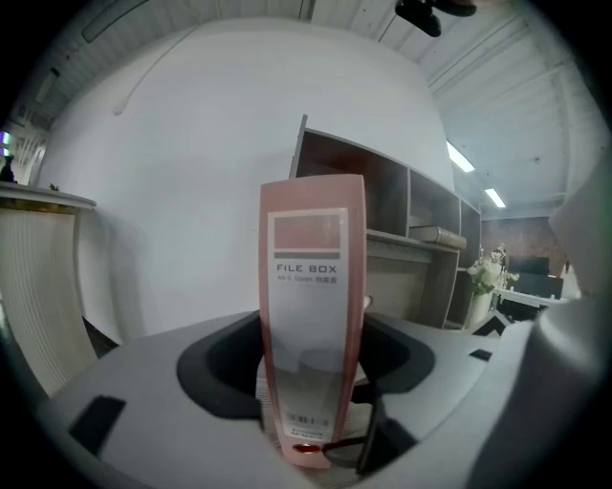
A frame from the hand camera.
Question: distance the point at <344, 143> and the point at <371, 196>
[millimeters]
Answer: 215mm

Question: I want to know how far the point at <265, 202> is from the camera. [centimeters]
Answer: 8cm

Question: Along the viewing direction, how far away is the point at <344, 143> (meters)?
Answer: 0.31m

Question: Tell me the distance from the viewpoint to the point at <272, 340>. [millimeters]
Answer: 74mm

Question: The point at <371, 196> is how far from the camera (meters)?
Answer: 0.46m

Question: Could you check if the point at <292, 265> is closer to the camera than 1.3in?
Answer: nope

